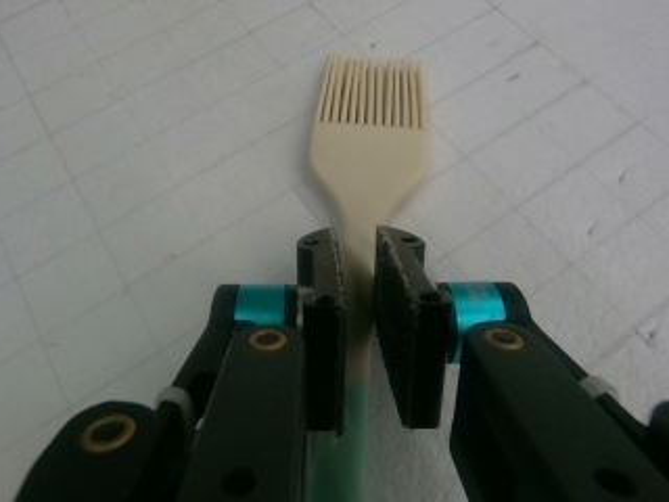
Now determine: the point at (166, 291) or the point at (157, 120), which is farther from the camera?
The point at (157, 120)
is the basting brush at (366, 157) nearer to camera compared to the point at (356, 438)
No
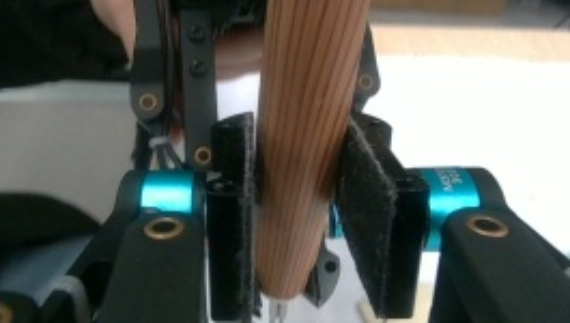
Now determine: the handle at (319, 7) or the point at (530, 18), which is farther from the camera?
The point at (530, 18)
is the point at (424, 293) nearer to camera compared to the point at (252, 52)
No
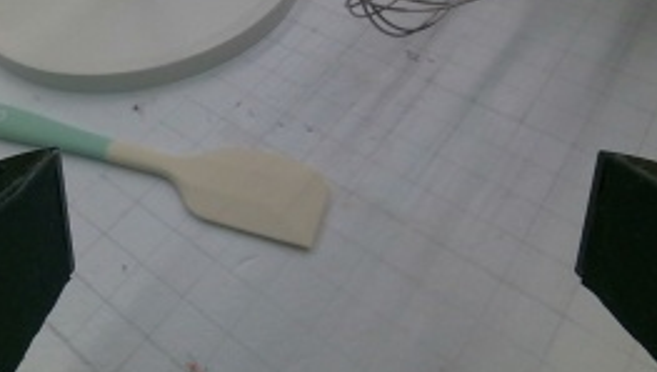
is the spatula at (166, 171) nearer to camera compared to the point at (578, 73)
Yes
